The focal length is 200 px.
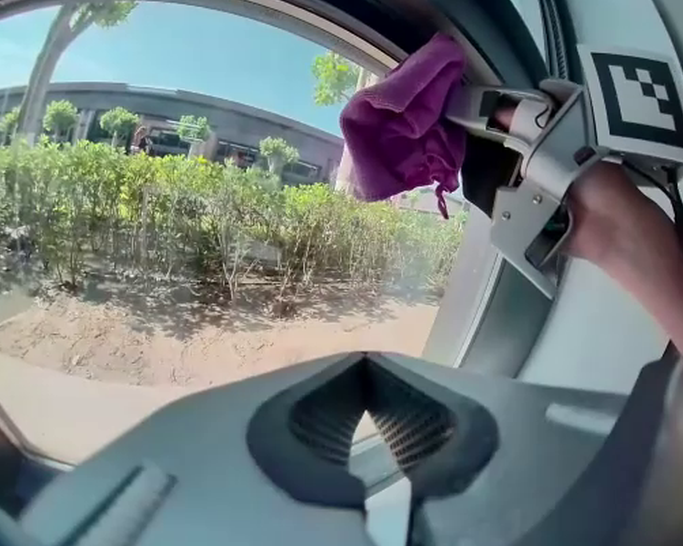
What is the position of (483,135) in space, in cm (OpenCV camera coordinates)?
(10.2, -9.8, 10.8)

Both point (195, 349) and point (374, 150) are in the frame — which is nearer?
point (374, 150)

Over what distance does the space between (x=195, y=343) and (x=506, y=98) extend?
1024 mm

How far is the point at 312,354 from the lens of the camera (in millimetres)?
844

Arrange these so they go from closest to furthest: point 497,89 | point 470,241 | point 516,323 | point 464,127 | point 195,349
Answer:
1. point 497,89
2. point 464,127
3. point 516,323
4. point 470,241
5. point 195,349

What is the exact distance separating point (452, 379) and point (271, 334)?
953 millimetres

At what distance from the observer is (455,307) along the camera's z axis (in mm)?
467

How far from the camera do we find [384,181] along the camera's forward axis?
167mm

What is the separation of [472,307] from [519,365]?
6.36 inches

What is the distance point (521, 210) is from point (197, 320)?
1.112 meters

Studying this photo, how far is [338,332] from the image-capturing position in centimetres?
104.0

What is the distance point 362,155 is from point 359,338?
3.191ft

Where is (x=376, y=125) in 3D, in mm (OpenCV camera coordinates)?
(24, -110, 130)

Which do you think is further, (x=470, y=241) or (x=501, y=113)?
(x=470, y=241)

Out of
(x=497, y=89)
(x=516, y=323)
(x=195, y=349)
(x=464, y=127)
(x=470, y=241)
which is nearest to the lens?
(x=497, y=89)

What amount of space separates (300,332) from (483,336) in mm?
800

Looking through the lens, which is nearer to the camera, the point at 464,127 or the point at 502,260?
the point at 464,127

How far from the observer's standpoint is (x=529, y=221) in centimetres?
9.6

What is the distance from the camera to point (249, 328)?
0.912 metres

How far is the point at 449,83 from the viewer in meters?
0.101

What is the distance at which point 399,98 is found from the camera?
10.6 centimetres

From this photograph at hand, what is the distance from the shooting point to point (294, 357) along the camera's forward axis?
806 mm

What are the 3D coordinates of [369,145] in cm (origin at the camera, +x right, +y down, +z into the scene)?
(2.1, -10.3, 14.5)
